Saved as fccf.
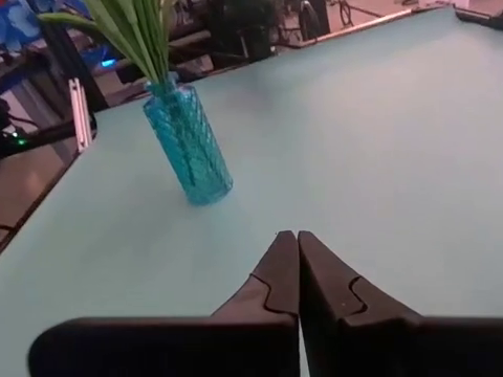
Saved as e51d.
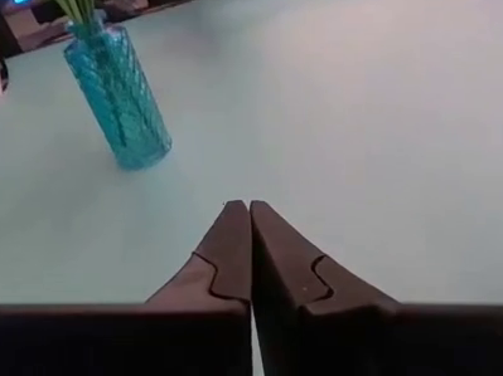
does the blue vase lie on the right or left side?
left

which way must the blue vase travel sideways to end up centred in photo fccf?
right

